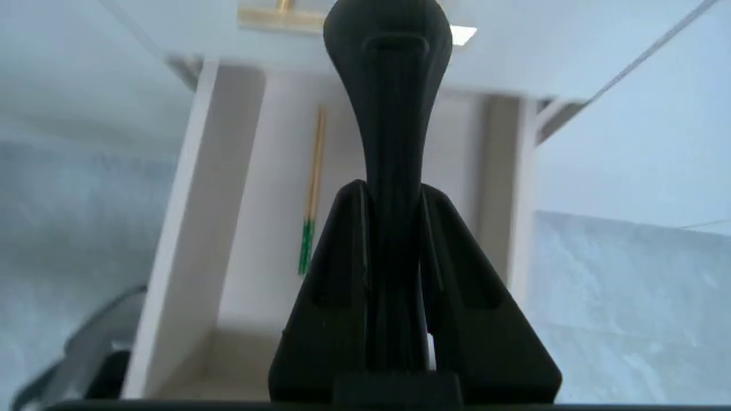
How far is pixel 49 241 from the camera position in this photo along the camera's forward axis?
34.81 inches

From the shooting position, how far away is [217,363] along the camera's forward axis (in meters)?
0.476

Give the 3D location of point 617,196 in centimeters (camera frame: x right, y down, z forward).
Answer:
(41.8, -1.2, 61.5)

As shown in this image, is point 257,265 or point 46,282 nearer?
point 257,265

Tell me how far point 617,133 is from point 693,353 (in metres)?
0.717

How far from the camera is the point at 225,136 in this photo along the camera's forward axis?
1.357ft

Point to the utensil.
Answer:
(383, 69)

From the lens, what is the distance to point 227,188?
1.458ft

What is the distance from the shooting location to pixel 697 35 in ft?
0.768

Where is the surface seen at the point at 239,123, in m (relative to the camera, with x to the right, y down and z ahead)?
(-0.148, -0.095, 0.444)

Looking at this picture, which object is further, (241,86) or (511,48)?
(241,86)

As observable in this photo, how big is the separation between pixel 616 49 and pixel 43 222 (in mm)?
1148

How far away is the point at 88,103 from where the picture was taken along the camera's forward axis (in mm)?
510

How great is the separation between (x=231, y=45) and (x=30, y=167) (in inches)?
36.37

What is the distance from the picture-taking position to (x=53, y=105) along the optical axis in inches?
21.16

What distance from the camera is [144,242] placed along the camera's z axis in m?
0.871

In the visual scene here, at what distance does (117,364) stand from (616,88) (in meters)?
0.774

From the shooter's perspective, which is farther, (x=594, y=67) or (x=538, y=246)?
(x=538, y=246)
